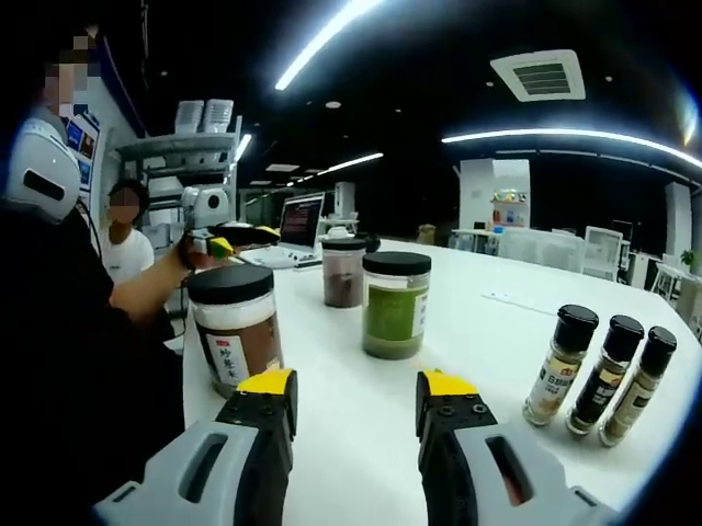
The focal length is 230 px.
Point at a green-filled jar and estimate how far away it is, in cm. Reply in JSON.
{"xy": [396, 295], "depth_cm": 24.5}
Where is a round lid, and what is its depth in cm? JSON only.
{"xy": [235, 284], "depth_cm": 15.9}
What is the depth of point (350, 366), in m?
0.253
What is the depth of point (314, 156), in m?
4.947
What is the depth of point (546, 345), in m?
0.243
